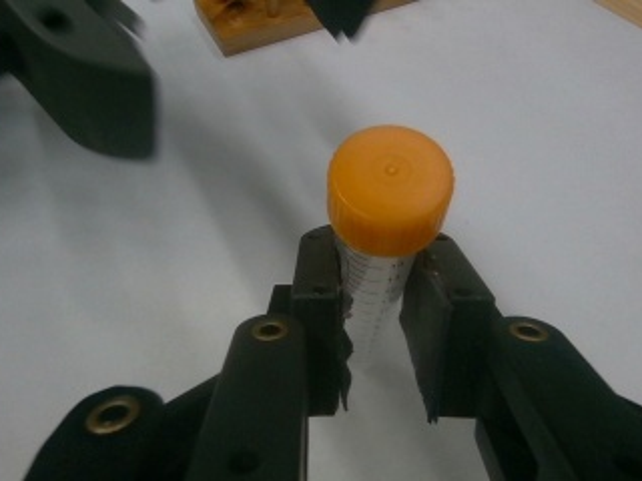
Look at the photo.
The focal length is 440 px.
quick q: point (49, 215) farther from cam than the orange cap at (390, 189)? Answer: yes
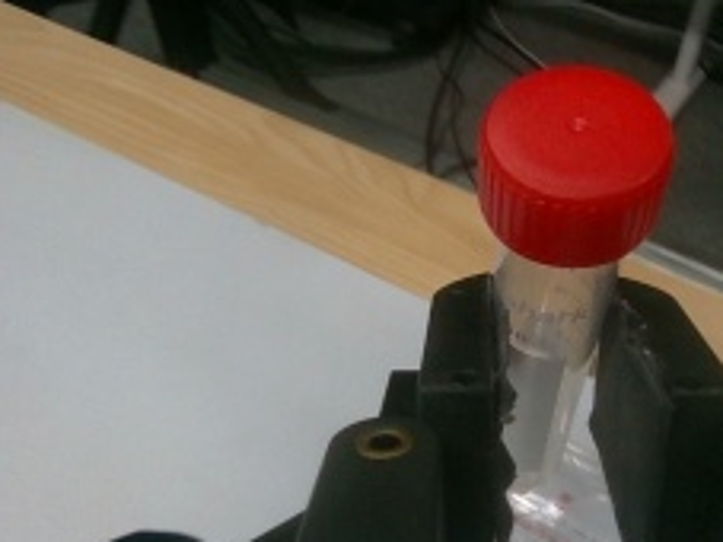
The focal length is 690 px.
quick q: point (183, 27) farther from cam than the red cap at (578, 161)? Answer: yes
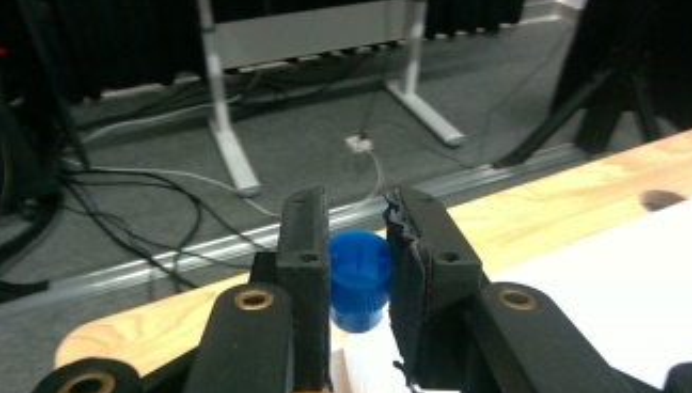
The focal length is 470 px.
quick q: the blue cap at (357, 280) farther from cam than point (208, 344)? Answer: yes
